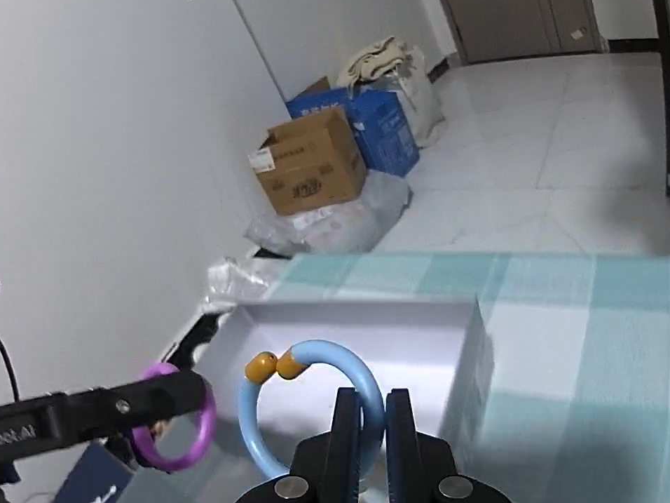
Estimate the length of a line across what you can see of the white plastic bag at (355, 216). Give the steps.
True size ≈ 43.4 cm
Opposite edges: (269, 250), (409, 196)
Size in pixels = √((409 − 269)² + (250 − 196)²) = 150 px
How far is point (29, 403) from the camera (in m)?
0.10
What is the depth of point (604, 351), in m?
0.24
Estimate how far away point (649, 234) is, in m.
0.84
